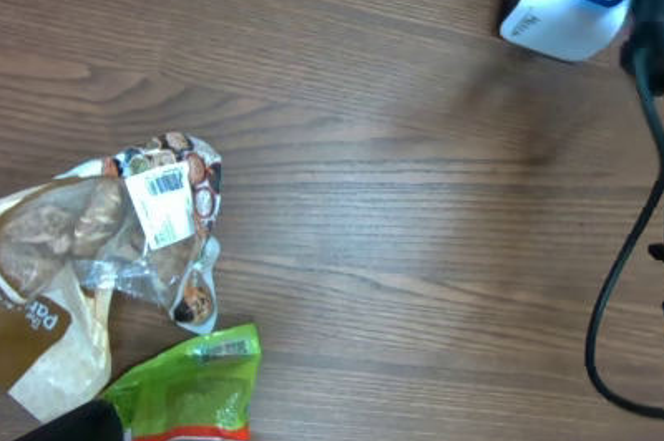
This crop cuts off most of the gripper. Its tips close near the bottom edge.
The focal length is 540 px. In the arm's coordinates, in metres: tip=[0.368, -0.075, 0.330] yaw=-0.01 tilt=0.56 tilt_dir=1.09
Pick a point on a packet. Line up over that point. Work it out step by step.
Packet: at (0, 274)
Spot straight below the gripper: (276, 300)
Gap right in the picture ≈ -0.172 m
Gap up in the picture ≈ 0.019 m
Picture right, in the arm's axes = (cos(yaw), sin(yaw)) = (cos(-0.01), sin(-0.01)) = (1.000, -0.010)
Picture up, in the arm's axes = (-sin(yaw), cos(yaw)) = (0.010, 1.000)
Move = gap right × picture right + gap up × picture up = -0.172 × (1.000, -0.010) + 0.019 × (0.010, 1.000) = (-0.172, 0.021) m
New position = tip + move = (0.368, -0.075) + (-0.172, 0.021) = (0.196, -0.054) m
Length of the move = √((-0.172)² + 0.021²) = 0.173 m
Lined up to begin with (within 0.02 m)? 0.173 ≥ 0.02, so no
